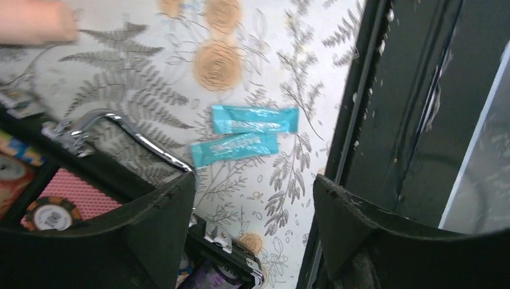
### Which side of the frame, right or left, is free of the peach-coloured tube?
right

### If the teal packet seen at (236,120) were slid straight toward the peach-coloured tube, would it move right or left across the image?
left

